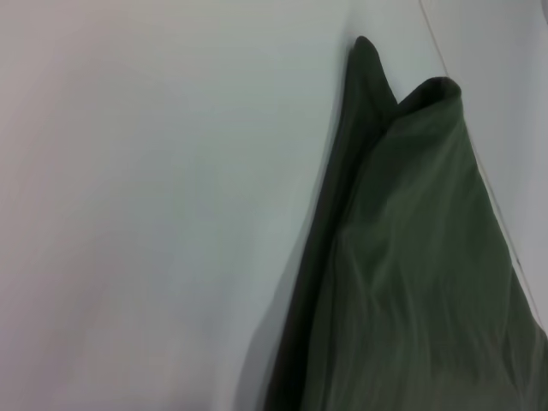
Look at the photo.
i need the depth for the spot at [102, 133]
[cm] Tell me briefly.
15.7 centimetres or so.

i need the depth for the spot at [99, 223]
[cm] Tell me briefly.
15.4 centimetres or so.

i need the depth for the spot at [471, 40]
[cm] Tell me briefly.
51.5 centimetres or so.

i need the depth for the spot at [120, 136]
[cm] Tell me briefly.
16.2 centimetres or so.

